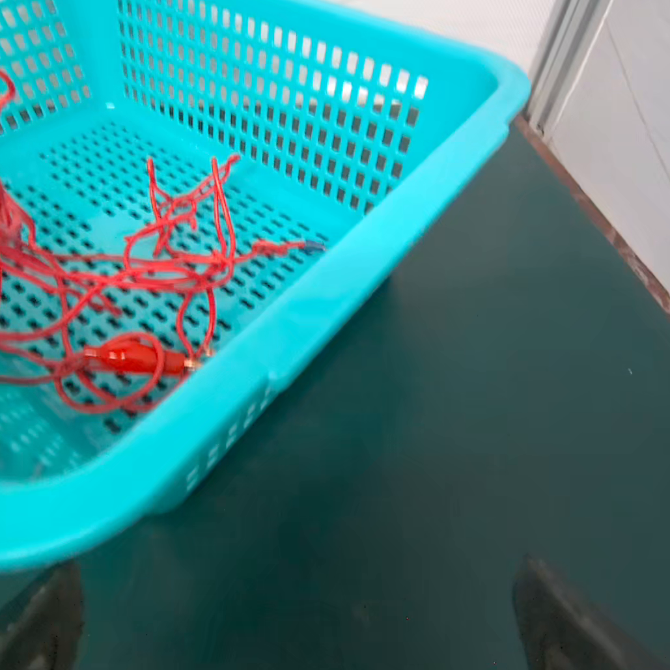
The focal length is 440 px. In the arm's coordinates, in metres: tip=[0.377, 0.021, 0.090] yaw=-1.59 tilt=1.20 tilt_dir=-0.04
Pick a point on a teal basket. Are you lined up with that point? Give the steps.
Teal basket: pixel (163, 58)
Spot straight below the gripper: (285, 654)
Error right in the picture ≈ -0.100 m
Error up in the picture ≈ 0.340 m
Picture right, in the arm's axes = (cos(yaw), sin(yaw)) = (cos(-1.59), sin(-1.59)) = (-0.019, -1.000)
Picture up, in the arm's axes = (-sin(yaw), cos(yaw)) = (1.000, -0.019)
Move = error right × picture right + error up × picture up = -0.100 × (-0.019, -1.000) + 0.340 × (1.000, -0.019) = (0.342, 0.094) m
Goal = tip + move = (0.377, 0.021) + (0.342, 0.094) = (0.719, 0.115) m
Distance to move = √(0.342² + 0.094²) = 0.355 m
Lined up (within 0.02 m)? 0.355 ≥ 0.02, so no
